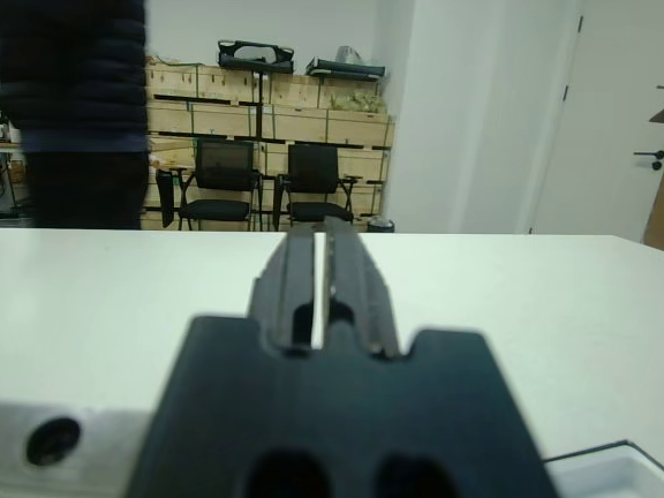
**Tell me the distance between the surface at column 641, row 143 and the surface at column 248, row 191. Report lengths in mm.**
About 2466 millimetres, straight-line.

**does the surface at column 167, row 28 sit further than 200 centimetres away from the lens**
Yes.

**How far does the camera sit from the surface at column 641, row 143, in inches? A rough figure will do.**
Estimated at 81 inches.

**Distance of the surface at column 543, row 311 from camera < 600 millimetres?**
Yes.

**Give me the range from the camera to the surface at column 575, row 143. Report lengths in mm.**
2466 millimetres from the camera.

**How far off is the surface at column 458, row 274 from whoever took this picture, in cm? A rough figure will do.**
Somewhere near 51 centimetres.

